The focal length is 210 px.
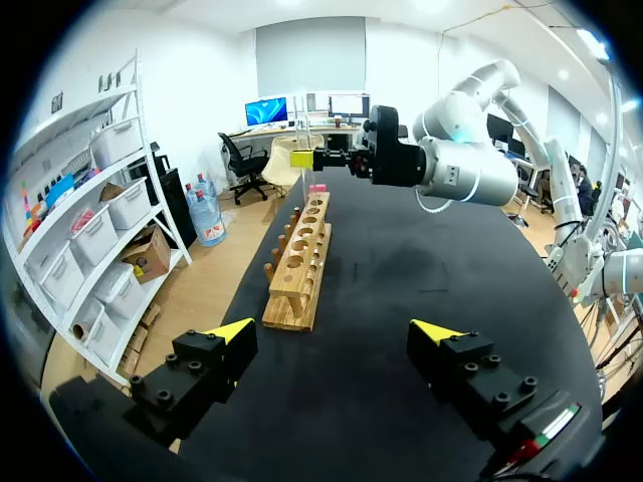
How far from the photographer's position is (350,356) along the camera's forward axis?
0.760ft

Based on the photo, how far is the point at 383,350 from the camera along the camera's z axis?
9.27 inches

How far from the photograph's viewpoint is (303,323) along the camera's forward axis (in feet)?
0.85

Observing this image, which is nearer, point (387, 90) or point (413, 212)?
point (413, 212)

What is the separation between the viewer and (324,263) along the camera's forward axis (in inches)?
14.17

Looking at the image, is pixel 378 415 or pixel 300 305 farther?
pixel 300 305

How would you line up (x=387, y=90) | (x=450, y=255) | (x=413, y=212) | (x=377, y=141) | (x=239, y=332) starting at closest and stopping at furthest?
1. (x=239, y=332)
2. (x=377, y=141)
3. (x=450, y=255)
4. (x=413, y=212)
5. (x=387, y=90)

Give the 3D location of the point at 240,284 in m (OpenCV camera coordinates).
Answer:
(-0.153, 0.066, 0.330)

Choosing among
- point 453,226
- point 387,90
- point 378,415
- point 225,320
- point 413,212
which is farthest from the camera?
point 387,90

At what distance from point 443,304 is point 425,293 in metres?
0.04

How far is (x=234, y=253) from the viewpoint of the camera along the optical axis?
1.57 metres

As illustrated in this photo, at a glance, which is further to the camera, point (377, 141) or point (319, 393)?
point (377, 141)

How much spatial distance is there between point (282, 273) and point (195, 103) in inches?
100.96

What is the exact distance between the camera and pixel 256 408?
0.17 meters

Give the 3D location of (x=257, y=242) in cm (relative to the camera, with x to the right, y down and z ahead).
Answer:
(-61.0, -2.5, 168.0)

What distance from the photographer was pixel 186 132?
163.5 centimetres

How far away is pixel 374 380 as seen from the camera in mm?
205

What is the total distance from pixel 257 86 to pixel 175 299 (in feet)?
9.38

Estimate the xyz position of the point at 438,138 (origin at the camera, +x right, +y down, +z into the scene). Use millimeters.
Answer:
(204, -205, 328)

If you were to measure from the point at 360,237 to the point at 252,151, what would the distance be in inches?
102.24

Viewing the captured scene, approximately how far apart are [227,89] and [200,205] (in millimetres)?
1799

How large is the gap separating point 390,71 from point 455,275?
3036 millimetres

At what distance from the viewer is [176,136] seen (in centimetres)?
151.9
